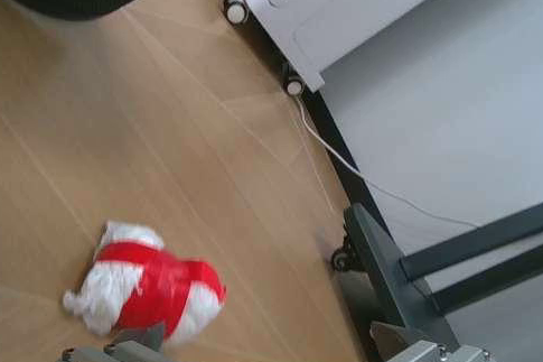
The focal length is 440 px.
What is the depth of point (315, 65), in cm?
115.2
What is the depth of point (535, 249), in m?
0.813
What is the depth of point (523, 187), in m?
0.968
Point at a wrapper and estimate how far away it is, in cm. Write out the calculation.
Pixel: (147, 287)
Edge pixels: (91, 263), (203, 329)
Apparent size = √((203 - 91)² + (329 - 263)²) = 130 px
True size ≈ 7.8 cm
Distance from the camera = focal length × true size / apparent size = 440 × 7.8 / 130 = 26.4 cm
